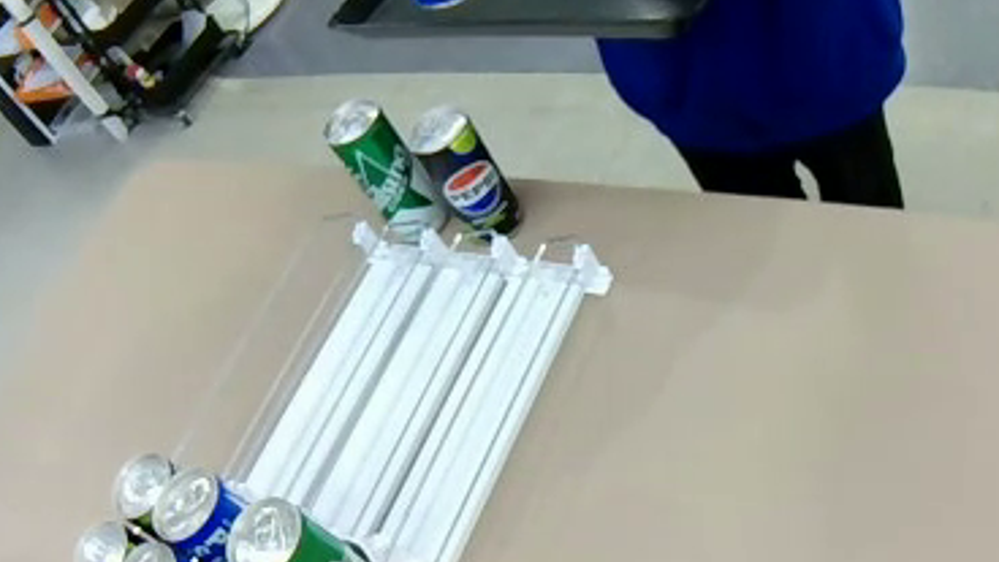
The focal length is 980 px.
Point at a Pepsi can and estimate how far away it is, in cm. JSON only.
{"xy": [446, 139], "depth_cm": 72.6}
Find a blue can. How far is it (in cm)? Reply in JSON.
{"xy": [199, 506], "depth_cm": 55.5}
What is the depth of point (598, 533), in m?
0.619
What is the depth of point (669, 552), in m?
0.595
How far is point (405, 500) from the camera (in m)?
0.681
